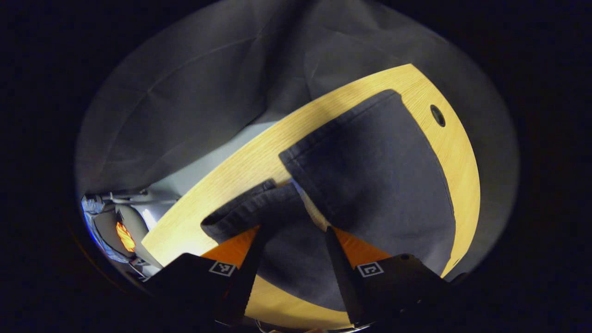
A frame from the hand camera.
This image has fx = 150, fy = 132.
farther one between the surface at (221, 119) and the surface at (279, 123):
The surface at (221, 119).
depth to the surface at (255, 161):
147 mm.
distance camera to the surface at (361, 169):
153 mm.
